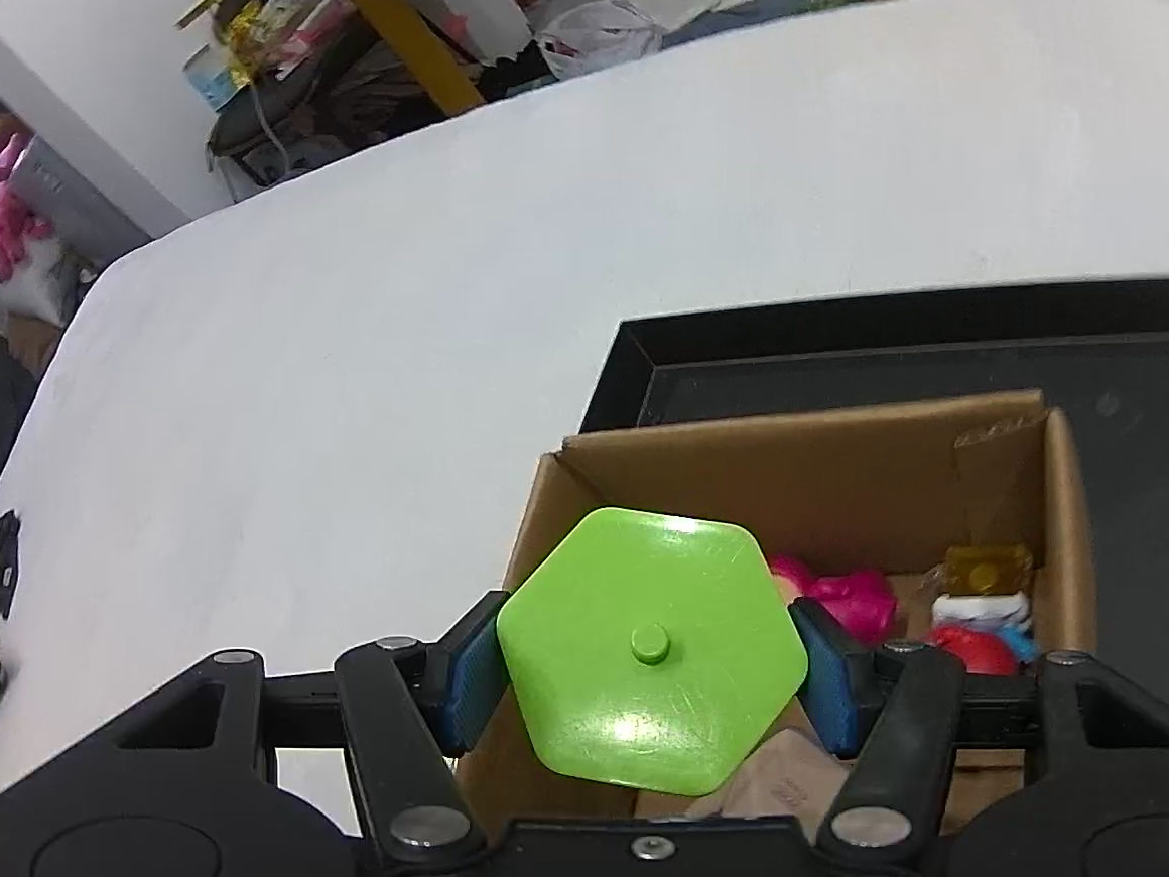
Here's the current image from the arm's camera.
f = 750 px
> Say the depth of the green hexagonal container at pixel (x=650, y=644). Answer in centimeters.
11.4 cm
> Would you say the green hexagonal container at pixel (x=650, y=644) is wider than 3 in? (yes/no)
No
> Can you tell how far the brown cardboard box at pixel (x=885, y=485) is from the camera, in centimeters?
20.3 cm
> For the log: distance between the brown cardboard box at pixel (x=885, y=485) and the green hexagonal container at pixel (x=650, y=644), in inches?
4.4 in
